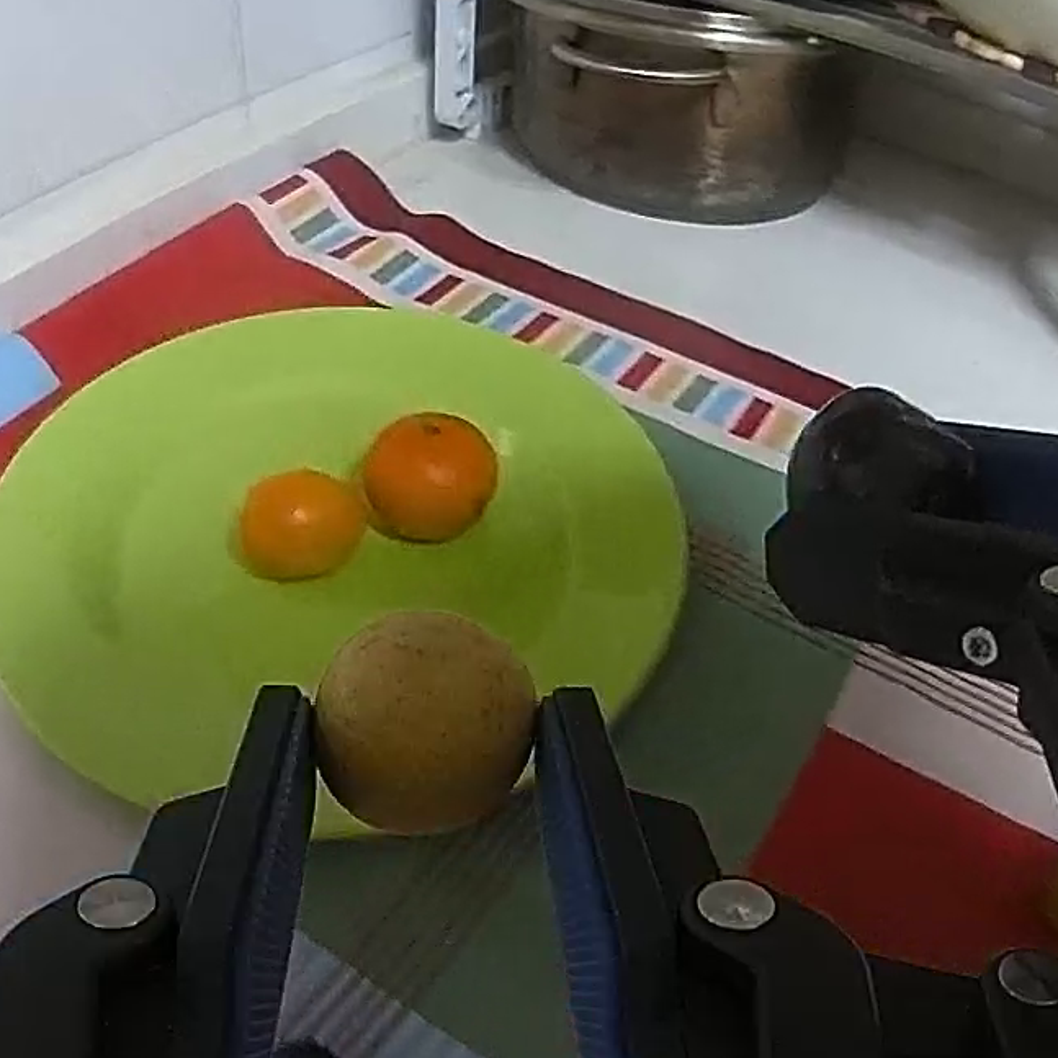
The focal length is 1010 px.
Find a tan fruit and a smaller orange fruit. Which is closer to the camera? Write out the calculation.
Tan fruit: pixel (421, 697), depth ≈ 11.0 cm
Smaller orange fruit: pixel (430, 468), depth ≈ 30.3 cm
Comparison: 11.0 < 30.3
Answer: tan fruit
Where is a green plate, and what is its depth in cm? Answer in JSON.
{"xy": [121, 617], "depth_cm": 28.9}
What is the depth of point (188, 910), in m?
0.08
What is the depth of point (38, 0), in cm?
34.2
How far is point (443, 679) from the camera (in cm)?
11.1
